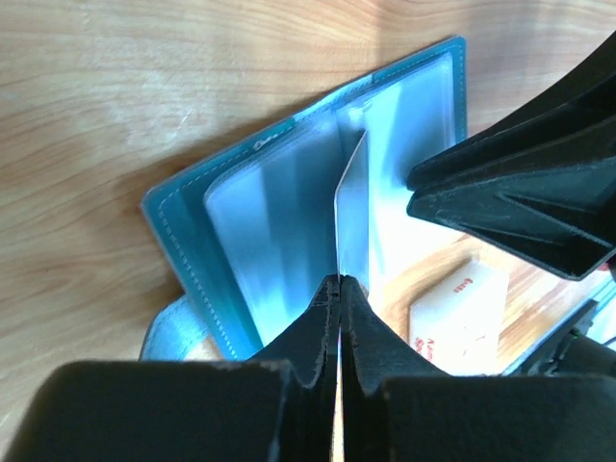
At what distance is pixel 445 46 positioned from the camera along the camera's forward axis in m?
0.181

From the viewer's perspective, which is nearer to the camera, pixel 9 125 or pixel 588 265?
pixel 9 125

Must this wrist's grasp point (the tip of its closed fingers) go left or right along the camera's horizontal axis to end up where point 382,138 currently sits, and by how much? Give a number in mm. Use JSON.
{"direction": "right", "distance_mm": 20}

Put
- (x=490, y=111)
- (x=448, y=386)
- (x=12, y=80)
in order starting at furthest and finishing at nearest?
(x=490, y=111), (x=12, y=80), (x=448, y=386)

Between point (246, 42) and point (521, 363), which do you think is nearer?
point (246, 42)

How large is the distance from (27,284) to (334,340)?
3.51 inches

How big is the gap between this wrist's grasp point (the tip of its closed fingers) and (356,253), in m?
0.028

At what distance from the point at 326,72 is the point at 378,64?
0.027 metres

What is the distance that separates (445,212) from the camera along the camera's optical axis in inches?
6.68

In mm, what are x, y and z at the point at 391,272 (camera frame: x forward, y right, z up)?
(212, 43, -22)

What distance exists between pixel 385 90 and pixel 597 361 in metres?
0.474

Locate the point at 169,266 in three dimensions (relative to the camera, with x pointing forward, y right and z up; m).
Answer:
(0.133, -0.043, -0.011)

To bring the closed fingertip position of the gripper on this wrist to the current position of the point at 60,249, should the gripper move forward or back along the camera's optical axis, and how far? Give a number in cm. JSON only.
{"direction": "back", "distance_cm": 2.6}

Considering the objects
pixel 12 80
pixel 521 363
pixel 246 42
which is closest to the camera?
pixel 12 80

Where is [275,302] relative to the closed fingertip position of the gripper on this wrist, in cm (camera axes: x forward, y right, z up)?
(0.9, -2.3, -0.8)

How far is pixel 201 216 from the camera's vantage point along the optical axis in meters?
0.131

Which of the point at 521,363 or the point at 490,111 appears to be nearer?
the point at 490,111

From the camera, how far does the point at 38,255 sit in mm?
120

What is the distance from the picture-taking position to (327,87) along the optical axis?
0.156m

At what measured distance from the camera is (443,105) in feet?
0.616

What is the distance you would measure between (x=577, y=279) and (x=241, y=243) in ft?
0.464

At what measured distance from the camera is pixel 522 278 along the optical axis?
1.167 feet

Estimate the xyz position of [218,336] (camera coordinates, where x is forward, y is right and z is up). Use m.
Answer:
(0.150, -0.031, -0.037)

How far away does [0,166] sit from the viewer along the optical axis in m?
0.108

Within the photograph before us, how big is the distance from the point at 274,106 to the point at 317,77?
0.020 meters

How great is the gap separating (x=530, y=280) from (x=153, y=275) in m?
0.348

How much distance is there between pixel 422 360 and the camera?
0.075m
